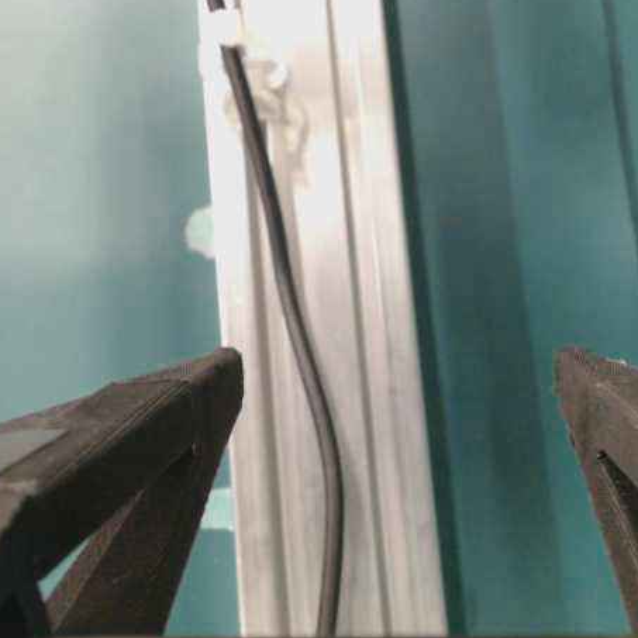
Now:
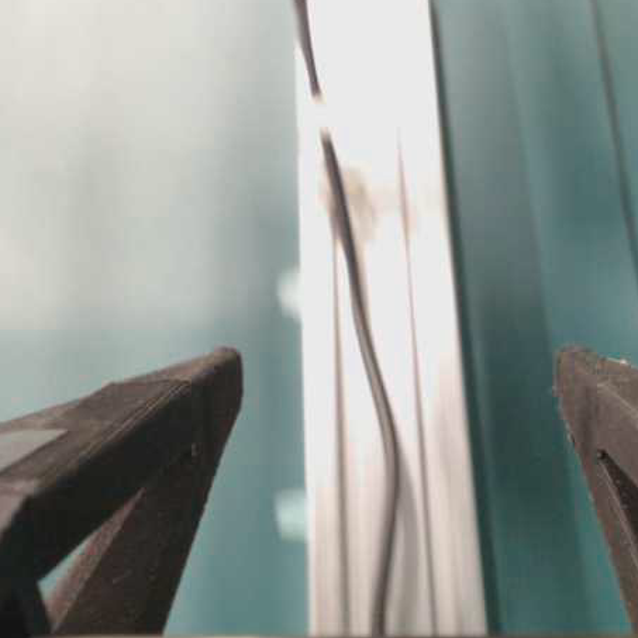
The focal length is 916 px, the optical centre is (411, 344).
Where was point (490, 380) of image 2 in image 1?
[450, 327]
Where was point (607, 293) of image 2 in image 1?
[590, 206]
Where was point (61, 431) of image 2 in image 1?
on the gripper
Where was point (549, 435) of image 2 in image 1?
[520, 393]
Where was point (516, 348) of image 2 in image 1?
[480, 284]
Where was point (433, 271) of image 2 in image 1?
[377, 198]
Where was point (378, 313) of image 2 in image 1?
[309, 260]
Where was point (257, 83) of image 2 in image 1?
out of view
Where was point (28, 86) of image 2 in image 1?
out of view
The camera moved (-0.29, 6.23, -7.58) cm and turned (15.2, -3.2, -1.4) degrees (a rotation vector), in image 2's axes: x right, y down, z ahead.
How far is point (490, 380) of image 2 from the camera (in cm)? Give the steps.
Match in image 1: (450, 327)
Lens distortion: small
Without the rotation = (450, 327) rotated by (-15.2, 3.2, 1.4) degrees = (501, 577)
Shift in y = 577 - 380 = 197 px
Pixels from centre = 577 - 344 = 233 px
Depth = (focal length × move down - pixels from centre × move ahead) / shift = (916 × 6.23 - 233 × (-7.58)) / 197 = (5706.68 - (-1766.14)) / 197 = 7472.82 / 197 = 37.9 cm
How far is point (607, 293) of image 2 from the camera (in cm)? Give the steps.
Match in image 1: (590, 206)
Lens distortion: small
Without the rotation = (590, 206) rotated by (-15.2, 3.2, 1.4) degrees = (644, 455)
Shift in y = 455 - 293 = 162 px
Pixels from centre = 455 - 344 = 111 px
Depth = (focal length × move down - pixels from centre × move ahead) / shift = (916 × 6.23 - 111 × (-7.58)) / 162 = (5706.68 - (-841.38)) / 162 = 6548.06 / 162 = 40.4 cm
